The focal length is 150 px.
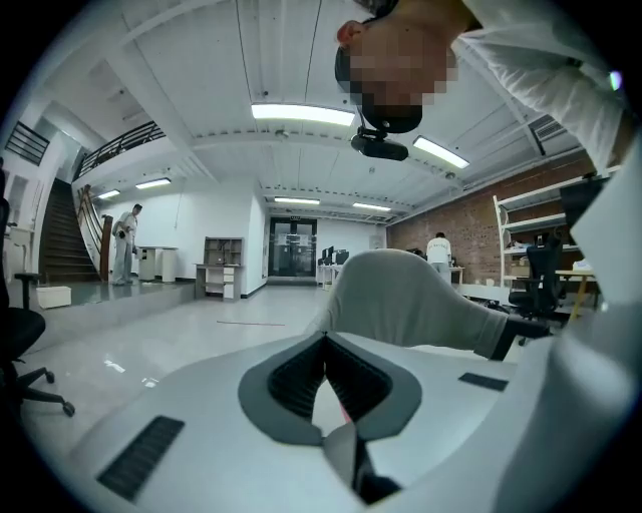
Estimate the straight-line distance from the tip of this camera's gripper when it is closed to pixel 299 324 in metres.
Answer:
2.01

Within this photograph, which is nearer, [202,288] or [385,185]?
[202,288]

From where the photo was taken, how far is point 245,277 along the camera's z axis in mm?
2943

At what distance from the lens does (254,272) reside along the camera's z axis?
3.53m

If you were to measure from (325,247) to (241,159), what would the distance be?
11.016 feet

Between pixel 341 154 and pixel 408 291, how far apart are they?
304.5cm

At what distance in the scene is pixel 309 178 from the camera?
346.5 cm

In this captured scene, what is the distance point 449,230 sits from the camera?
3.25 m

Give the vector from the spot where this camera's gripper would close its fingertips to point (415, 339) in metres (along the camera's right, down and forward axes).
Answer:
(0.238, 0.158, 0.213)

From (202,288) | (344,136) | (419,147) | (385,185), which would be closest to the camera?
(419,147)

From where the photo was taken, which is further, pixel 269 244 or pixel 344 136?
pixel 269 244

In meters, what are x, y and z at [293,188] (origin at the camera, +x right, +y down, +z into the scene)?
(-0.760, -1.924, 3.960)

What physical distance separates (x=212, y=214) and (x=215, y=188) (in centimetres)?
66.2

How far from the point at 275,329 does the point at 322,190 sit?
3.73 metres

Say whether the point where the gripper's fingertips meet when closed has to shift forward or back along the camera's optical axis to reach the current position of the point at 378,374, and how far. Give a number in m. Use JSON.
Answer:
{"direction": "back", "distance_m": 0.042}

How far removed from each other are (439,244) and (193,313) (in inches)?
171.65

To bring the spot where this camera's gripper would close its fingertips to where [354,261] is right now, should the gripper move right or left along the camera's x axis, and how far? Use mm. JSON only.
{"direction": "right", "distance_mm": 77}

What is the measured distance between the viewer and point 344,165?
9.601 ft

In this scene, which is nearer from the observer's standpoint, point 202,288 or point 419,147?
point 419,147

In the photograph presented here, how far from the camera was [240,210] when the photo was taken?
3.02 m

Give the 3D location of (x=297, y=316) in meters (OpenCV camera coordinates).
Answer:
(-0.356, 0.904, 2.211)

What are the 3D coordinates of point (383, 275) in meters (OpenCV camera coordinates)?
(0.162, 0.045, 0.370)

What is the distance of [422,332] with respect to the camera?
32.3 cm

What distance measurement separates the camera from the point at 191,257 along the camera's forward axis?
8.993 feet

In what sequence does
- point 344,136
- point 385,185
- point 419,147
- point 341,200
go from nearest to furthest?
point 419,147 < point 344,136 < point 385,185 < point 341,200

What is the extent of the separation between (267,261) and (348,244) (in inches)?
106.34

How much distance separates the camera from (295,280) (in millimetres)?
4644
